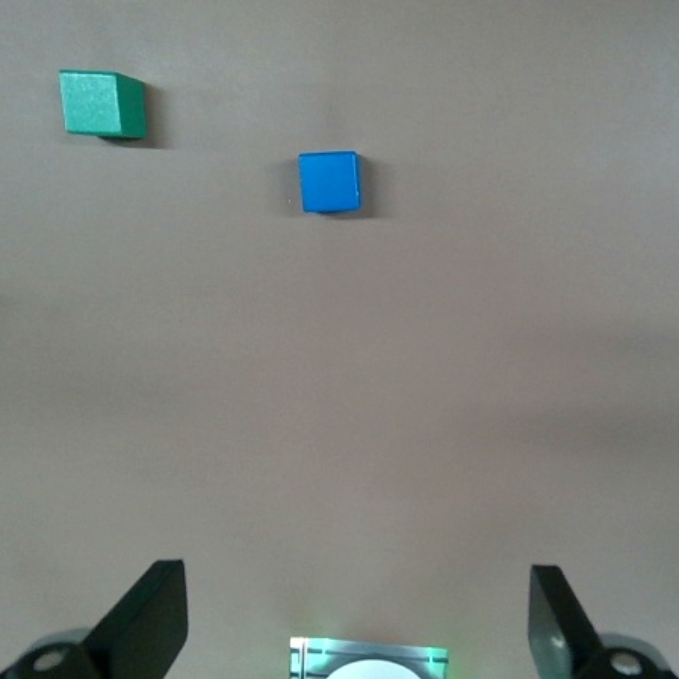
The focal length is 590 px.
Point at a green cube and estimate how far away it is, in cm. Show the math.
Pixel: (102, 99)
Opposite edges: (101, 135), (104, 72)
Size in the image = √((104 − 101)² + (135 − 72)²) = 63 px
True size ≈ 5.1 cm
Depth = focal length × true size ÷ size in the image = 590 × 5.1 ÷ 63 = 47.8 cm
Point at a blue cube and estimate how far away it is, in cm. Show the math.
Pixel: (330, 173)
Opposite edges: (328, 151), (331, 211)
Size in the image = √((331 − 328)² + (211 − 151)²) = 60 px
True size ≈ 5.0 cm
Depth = focal length × true size ÷ size in the image = 590 × 5.0 ÷ 60 = 49.2 cm
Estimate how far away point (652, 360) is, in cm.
60.3
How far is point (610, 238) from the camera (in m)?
0.566
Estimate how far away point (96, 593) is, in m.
0.703
